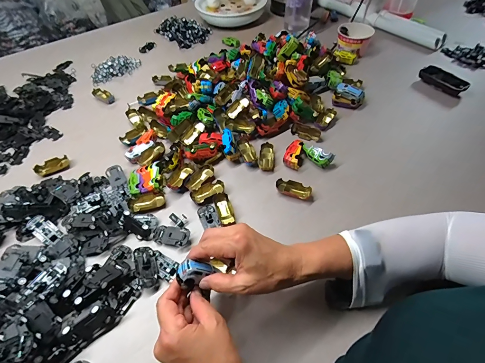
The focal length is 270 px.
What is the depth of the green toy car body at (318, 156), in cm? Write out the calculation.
Edges: (302, 145), (333, 160)
True size ≈ 6.8 cm
Apparent size = √((333 − 302)² + (160 − 145)²) = 34 px
Distance from the camera = focal length × true size / apparent size = 270 × 6.8 / 34 = 54.0 cm
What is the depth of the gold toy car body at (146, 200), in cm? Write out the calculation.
Edges: (128, 207), (165, 198)
True size ≈ 6.8 cm
Apparent size = √((165 − 128)² + (207 − 198)²) = 38 px
Distance from the camera = focal length × true size / apparent size = 270 × 6.8 / 38 = 48.3 cm
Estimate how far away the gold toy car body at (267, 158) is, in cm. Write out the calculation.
Edges: (267, 141), (266, 171)
True size ≈ 6.1 cm
Apparent size = √((267 − 266)² + (171 − 141)²) = 30 px
Distance from the camera = focal length × true size / apparent size = 270 × 6.1 / 30 = 54.9 cm
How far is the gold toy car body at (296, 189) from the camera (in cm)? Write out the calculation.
Edges: (275, 184), (311, 194)
True size ≈ 7.1 cm
Apparent size = √((311 − 275)² + (194 − 184)²) = 37 px
Distance from the camera = focal length × true size / apparent size = 270 × 7.1 / 37 = 51.8 cm
